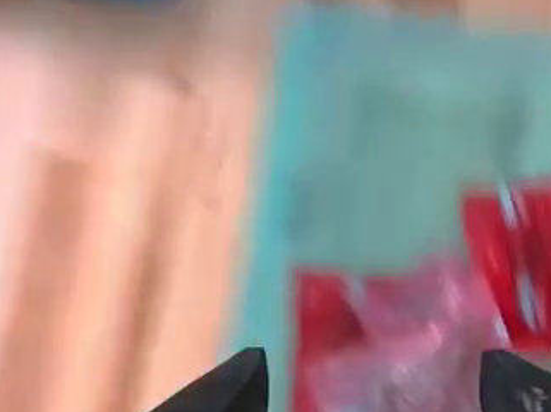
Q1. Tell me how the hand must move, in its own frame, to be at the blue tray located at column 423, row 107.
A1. Right by 40 mm / up by 41 mm / forward by 222 mm

